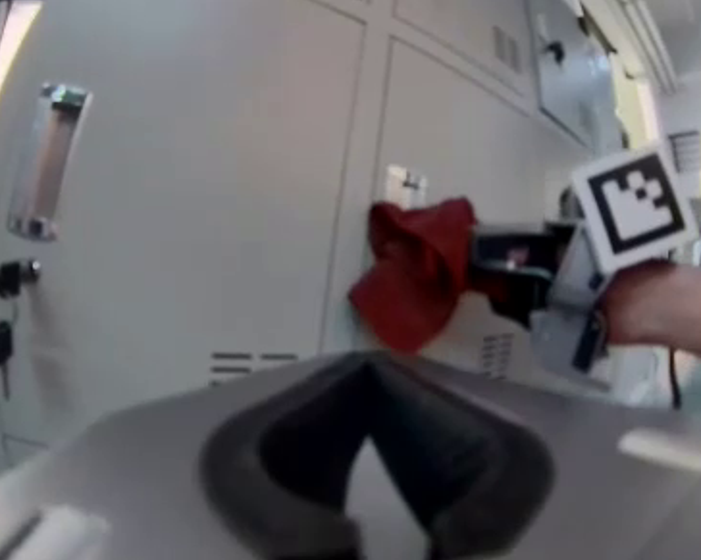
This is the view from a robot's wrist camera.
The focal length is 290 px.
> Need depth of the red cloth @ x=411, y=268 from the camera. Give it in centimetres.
22.7 cm.
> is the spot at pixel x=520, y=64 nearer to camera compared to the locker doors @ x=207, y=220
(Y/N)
N.
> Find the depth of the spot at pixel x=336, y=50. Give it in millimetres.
211 mm.
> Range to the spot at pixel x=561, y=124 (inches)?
15.5 in.
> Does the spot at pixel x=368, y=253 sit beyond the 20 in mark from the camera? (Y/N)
N.
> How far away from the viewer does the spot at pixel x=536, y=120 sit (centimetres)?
35.6 cm.
